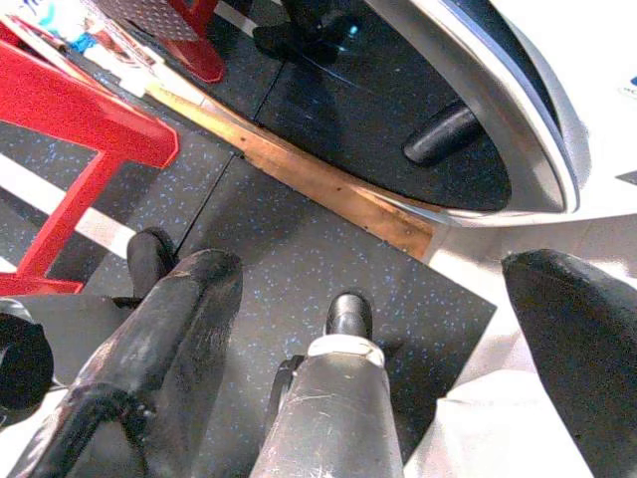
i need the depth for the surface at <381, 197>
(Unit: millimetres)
686 mm
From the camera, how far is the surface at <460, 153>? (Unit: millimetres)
510 mm
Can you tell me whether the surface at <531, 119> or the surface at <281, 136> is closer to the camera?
The surface at <531, 119>
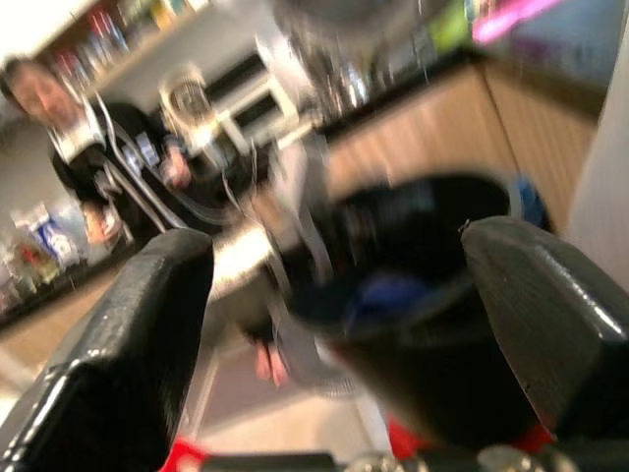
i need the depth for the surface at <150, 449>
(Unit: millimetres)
71 mm
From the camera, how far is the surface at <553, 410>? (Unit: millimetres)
71 mm
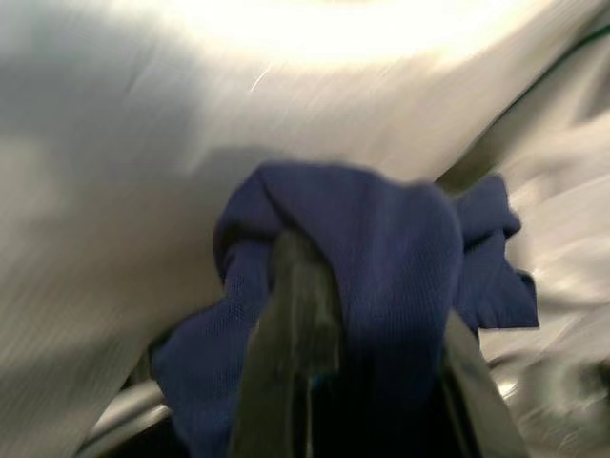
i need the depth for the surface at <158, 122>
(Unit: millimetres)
135 mm
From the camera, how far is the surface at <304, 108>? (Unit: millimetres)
176 mm
